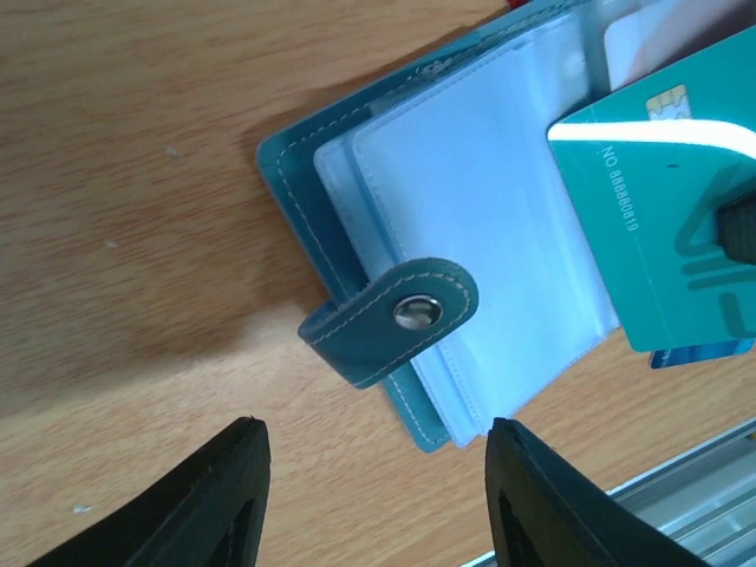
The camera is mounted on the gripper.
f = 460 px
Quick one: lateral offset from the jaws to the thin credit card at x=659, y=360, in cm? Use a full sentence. The sideways correction needed to align the end effector with the thin credit card at x=659, y=360 is 10.5 centimeters right.
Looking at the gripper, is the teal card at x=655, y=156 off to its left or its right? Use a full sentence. With respect to the fingers, the teal card at x=655, y=156 is located on the right.
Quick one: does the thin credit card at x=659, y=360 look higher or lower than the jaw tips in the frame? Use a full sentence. In the frame, the thin credit card at x=659, y=360 appears higher than the jaw tips.
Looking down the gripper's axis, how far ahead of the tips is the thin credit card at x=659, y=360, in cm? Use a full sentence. Looking down the gripper's axis, the fingertips are behind the thin credit card at x=659, y=360 by 7.1 centimeters.
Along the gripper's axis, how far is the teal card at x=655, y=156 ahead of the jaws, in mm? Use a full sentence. To be level with the teal card at x=655, y=156, the gripper must still advance 46 millimeters.
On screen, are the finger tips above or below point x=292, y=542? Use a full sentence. In the photo, the finger tips are above point x=292, y=542.
